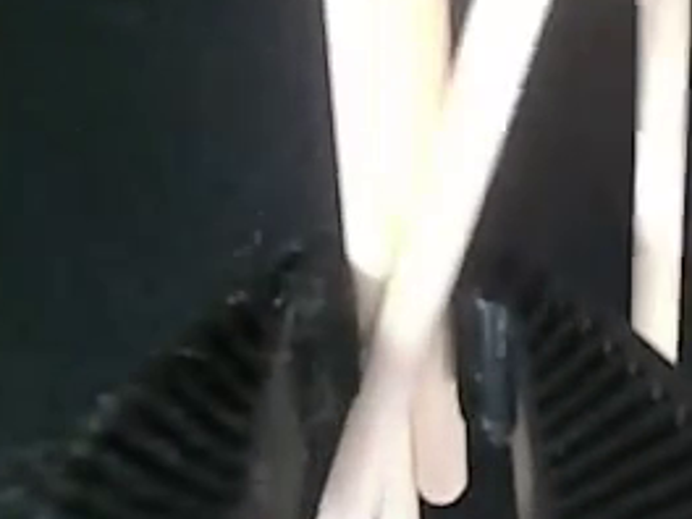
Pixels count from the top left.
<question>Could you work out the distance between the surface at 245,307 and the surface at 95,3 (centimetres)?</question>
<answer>4.1</answer>
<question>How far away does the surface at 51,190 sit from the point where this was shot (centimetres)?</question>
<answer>14.8</answer>
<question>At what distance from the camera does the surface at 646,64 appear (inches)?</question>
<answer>5.2</answer>
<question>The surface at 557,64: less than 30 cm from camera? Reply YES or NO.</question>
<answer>YES</answer>
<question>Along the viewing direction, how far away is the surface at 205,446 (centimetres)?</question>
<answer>10.1</answer>
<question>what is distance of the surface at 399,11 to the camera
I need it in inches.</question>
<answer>4.8</answer>
